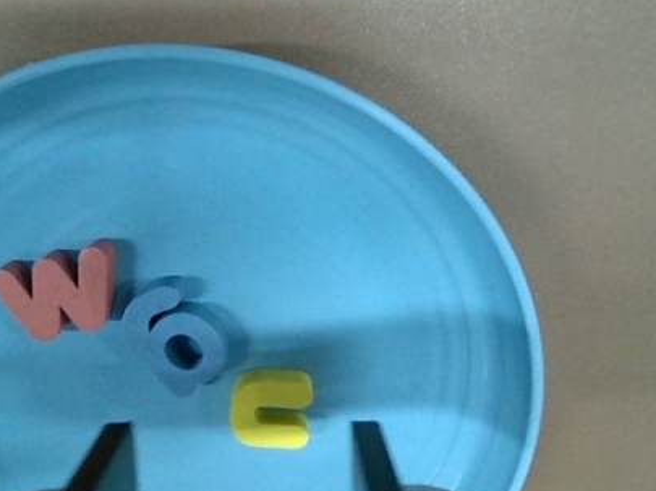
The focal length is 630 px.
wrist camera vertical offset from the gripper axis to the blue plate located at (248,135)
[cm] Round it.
up: 8 cm

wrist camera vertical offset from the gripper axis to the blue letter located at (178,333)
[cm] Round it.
up: 3 cm

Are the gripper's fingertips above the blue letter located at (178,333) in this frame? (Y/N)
N

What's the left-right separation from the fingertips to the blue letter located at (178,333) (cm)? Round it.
left: 2 cm

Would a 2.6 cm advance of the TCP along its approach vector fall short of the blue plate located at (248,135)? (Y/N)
N

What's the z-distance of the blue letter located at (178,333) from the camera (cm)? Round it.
18 cm

